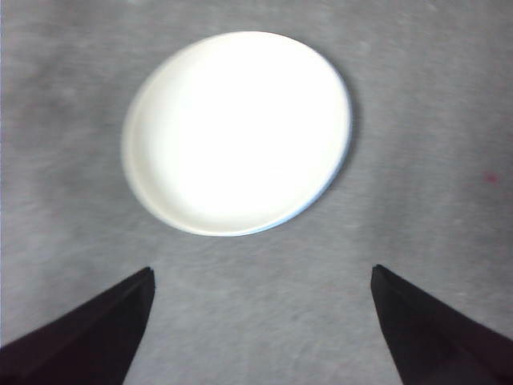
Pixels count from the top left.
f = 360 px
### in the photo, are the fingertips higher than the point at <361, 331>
Yes.

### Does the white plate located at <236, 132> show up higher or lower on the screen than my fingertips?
In the image, the white plate located at <236, 132> appears higher than the fingertips.

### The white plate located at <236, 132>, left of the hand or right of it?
left

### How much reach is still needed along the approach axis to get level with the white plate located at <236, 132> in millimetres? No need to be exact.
251 millimetres from the fingertips.

